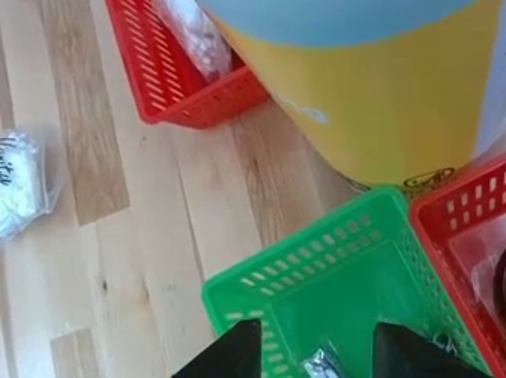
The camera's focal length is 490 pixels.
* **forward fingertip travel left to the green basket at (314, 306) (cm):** 16.5
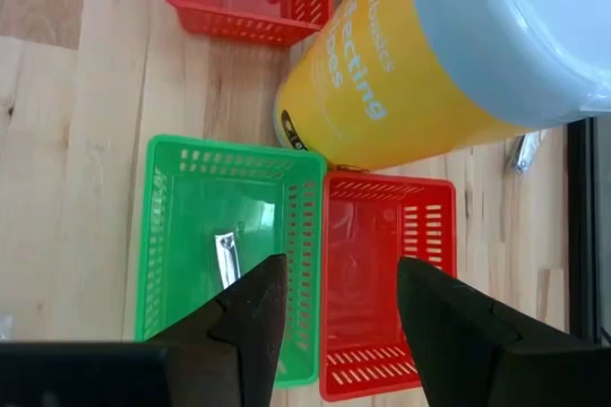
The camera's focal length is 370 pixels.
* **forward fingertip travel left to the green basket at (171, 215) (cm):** 15.0
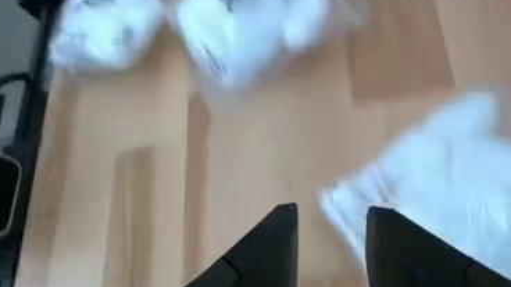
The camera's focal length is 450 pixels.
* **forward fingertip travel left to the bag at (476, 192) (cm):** 4.3
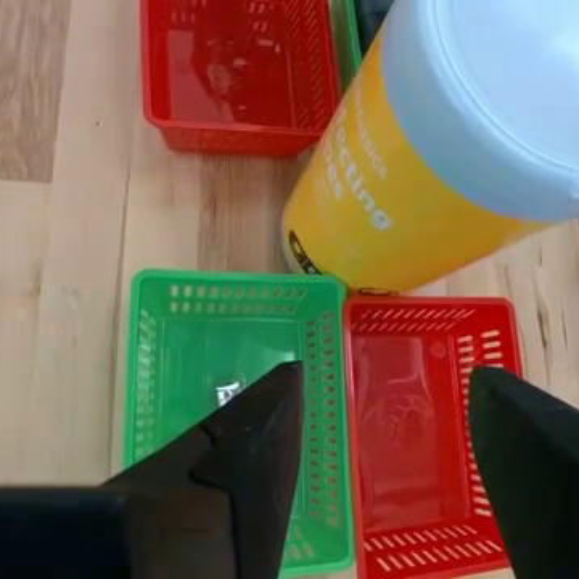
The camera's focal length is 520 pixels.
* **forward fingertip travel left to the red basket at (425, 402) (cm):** 21.0
